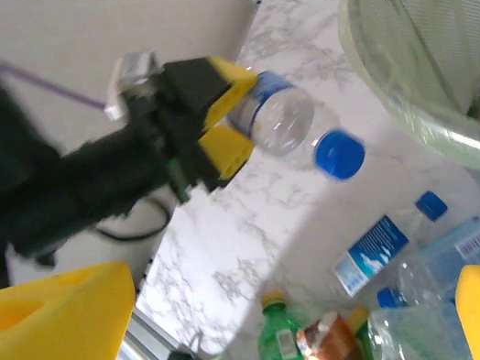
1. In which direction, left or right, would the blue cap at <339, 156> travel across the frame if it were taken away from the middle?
right
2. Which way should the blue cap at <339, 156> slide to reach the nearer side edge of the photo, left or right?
right
